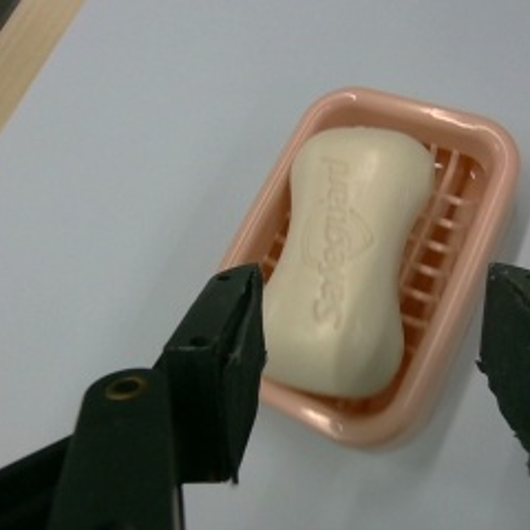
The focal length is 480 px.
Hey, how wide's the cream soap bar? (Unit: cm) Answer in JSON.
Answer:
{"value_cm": 3.8}
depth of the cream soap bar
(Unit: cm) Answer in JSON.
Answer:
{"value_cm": 15.8}
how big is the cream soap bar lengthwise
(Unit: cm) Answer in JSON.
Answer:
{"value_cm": 8.9}
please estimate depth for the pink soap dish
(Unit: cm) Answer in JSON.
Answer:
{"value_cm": 14.9}
